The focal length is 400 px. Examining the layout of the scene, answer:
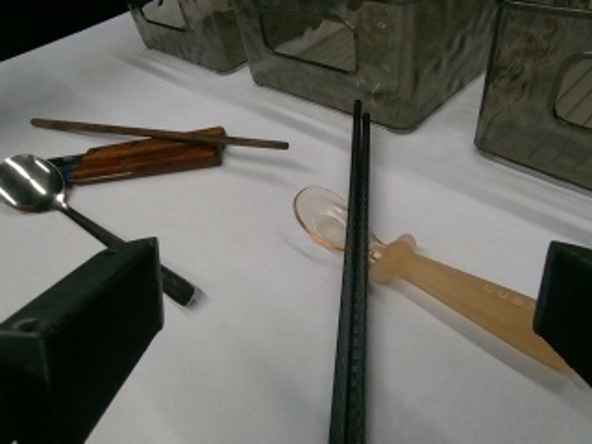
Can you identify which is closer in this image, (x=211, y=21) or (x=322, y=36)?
(x=322, y=36)

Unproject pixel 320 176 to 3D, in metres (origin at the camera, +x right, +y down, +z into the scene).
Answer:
(0.014, -0.025, 0.226)

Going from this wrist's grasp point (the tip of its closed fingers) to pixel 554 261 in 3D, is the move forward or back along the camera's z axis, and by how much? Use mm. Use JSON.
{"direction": "back", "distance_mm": 31}

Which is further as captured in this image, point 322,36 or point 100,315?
point 322,36

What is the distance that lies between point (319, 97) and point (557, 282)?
0.219 metres

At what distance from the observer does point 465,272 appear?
153 mm

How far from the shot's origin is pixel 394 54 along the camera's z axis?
20.9cm

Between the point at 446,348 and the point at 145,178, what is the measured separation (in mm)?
202

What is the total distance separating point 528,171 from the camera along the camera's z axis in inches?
7.88

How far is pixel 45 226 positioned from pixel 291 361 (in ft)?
0.586

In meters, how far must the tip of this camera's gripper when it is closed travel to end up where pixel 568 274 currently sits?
0.055

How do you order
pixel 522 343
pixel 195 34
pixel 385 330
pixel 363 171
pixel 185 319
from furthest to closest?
1. pixel 195 34
2. pixel 363 171
3. pixel 185 319
4. pixel 385 330
5. pixel 522 343

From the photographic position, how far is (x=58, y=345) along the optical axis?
0.190ft

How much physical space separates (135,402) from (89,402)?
0.100m

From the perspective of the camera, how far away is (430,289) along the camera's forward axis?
0.156 metres

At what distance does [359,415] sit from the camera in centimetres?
12.8

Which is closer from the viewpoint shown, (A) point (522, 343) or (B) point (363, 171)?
(A) point (522, 343)

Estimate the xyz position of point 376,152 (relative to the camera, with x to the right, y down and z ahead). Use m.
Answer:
(0.047, -0.040, 0.233)

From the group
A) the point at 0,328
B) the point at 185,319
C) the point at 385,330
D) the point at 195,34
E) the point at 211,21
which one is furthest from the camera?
the point at 195,34

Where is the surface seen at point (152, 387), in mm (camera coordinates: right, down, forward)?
(-55, 64, 156)

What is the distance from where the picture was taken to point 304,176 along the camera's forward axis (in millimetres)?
229

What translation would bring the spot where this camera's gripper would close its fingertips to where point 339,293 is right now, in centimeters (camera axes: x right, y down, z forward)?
(0.7, 2.4, 5.8)

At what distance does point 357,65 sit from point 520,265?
140 millimetres

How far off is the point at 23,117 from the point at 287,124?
0.255 meters

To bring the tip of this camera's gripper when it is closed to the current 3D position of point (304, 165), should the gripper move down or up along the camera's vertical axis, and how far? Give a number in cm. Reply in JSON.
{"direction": "up", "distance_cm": 4.0}

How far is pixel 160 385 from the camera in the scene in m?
0.156

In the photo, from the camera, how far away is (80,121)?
335mm
